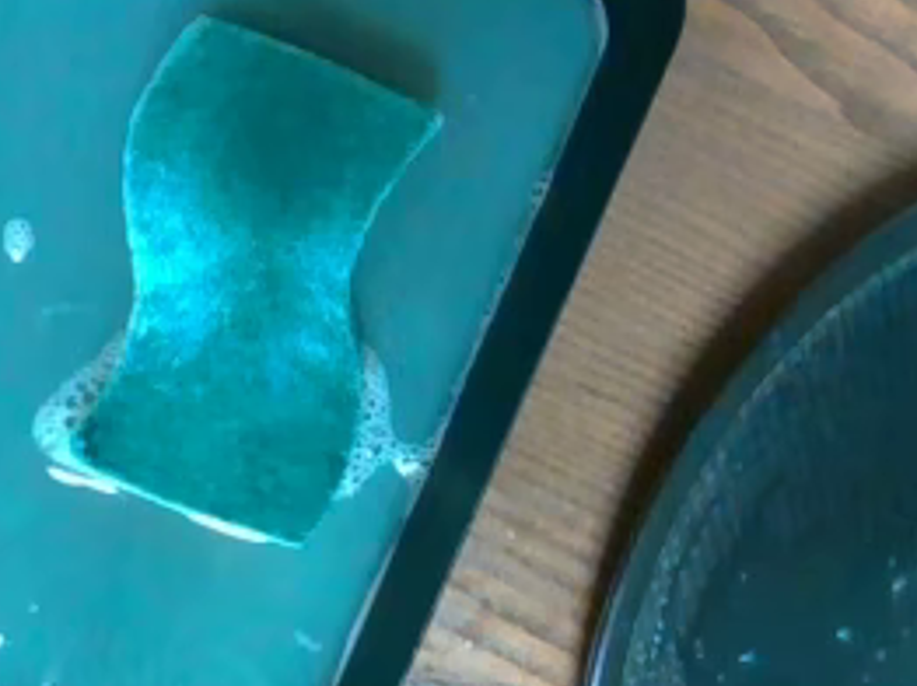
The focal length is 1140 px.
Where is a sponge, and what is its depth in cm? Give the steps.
Pixel: (239, 274)
Opposite edges: (186, 511), (302, 49)
Span in pixels = sqrt((302 - 186)^2 + (511 - 49)^2) = 476 px
True span: about 11.4 cm
Distance from the camera = focal length * true span / span in pixels = 1140 * 11.4 / 476 = 27.3 cm
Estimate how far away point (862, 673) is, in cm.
32.0
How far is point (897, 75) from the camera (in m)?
0.316
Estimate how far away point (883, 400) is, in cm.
31.2
